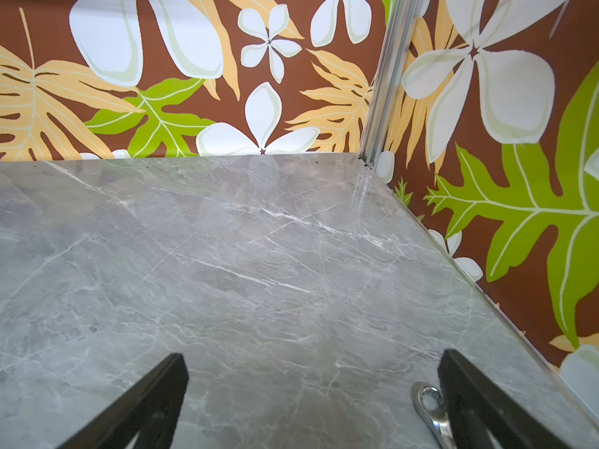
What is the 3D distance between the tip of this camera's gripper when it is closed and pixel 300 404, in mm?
106

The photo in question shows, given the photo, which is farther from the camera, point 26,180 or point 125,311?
point 26,180

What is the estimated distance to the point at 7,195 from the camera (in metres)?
0.316

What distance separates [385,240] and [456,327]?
0.381 feet

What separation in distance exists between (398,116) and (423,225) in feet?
0.654

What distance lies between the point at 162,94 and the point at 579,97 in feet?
1.653

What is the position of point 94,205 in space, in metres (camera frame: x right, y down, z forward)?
(-0.251, -0.021, 0.316)

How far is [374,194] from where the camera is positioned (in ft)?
1.280

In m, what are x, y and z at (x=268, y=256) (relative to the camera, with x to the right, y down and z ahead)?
(-0.033, 0.033, 0.278)

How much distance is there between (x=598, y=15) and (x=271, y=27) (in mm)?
365

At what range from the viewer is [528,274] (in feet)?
0.888

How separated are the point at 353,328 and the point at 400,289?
0.072 meters

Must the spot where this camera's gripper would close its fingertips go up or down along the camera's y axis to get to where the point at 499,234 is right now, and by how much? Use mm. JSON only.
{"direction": "up", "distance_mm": 39}

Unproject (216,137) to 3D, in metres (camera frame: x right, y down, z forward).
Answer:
(-0.147, -0.146, 0.457)

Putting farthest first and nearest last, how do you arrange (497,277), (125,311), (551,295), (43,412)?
(497,277) → (551,295) → (125,311) → (43,412)

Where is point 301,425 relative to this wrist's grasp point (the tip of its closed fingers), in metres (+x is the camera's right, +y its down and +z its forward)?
(-0.002, 0.074, 0.073)

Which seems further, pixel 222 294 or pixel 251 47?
pixel 251 47

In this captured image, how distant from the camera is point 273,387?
0.183 meters

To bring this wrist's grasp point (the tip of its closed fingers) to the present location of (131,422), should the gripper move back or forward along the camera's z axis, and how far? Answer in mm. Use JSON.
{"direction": "back", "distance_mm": 25}

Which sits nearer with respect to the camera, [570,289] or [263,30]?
[570,289]

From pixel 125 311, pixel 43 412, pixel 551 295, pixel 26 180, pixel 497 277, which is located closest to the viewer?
pixel 43 412

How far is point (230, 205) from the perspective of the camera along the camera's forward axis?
341 mm

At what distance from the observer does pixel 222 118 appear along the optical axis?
44.2 cm

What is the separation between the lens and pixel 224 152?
0.476 metres

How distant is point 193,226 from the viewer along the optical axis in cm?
30.4

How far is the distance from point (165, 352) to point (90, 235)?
16.9cm

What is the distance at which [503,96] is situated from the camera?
10.96 inches
